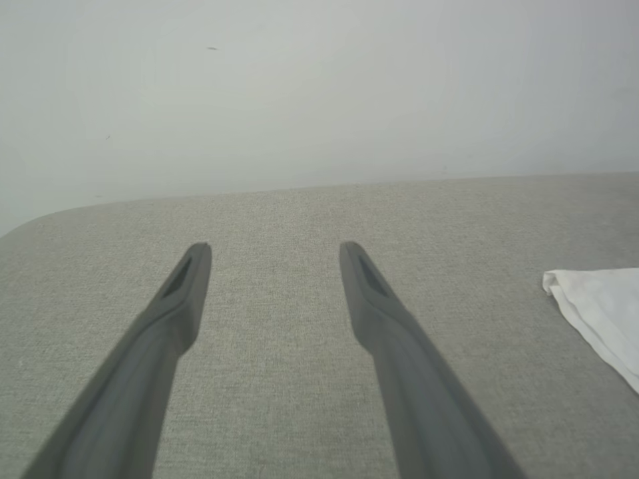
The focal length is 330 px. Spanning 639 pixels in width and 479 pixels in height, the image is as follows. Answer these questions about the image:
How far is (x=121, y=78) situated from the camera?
1.535 feet

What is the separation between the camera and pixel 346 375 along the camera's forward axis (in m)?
0.194

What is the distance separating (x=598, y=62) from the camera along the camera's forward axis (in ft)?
1.665

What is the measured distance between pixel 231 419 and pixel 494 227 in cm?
27.4

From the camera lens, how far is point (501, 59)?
1.626 ft

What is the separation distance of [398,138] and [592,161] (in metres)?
0.355

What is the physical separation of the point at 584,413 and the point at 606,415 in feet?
0.035

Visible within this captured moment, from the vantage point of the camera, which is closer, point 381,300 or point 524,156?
point 381,300

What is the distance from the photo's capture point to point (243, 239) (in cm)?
31.0

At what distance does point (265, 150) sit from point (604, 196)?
0.451 meters

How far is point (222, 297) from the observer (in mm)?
245

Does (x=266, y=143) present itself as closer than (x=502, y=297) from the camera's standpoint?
No

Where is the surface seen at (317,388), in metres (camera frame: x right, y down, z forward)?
(-0.002, 0.085, 0.188)

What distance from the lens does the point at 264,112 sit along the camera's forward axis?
51.3 centimetres

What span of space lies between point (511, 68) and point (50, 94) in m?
0.726

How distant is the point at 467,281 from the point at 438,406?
0.213 m

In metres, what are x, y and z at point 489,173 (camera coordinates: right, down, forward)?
(0.299, -0.117, 0.600)

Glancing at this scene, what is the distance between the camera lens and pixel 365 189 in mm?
405

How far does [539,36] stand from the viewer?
1.584 feet

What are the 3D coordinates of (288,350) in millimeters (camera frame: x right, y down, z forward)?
(-20, 70, 208)

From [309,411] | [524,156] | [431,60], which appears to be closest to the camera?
[309,411]

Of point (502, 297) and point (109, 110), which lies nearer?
point (502, 297)

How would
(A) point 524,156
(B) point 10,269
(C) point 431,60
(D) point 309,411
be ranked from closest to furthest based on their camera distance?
1. (D) point 309,411
2. (B) point 10,269
3. (C) point 431,60
4. (A) point 524,156
